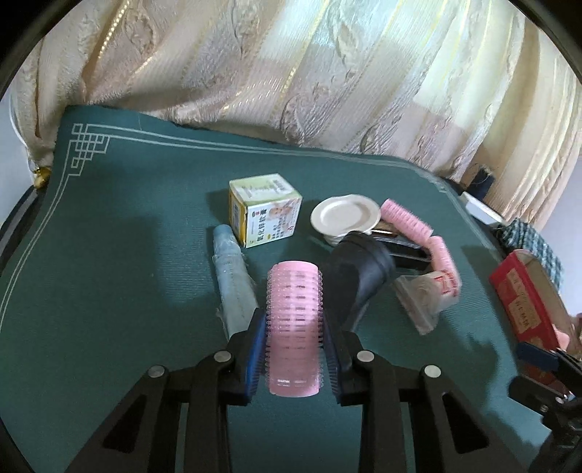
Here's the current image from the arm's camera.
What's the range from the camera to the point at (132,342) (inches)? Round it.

Roughly 5 inches

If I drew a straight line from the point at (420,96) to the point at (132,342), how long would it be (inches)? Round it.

Roughly 22 inches

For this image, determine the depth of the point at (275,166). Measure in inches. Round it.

Roughly 12 inches

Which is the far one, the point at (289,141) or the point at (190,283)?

The point at (289,141)

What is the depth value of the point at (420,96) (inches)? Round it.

Roughly 12 inches

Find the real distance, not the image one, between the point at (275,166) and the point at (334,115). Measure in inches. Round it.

Roughly 5 inches

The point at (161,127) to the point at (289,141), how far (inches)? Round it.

Roughly 9 inches

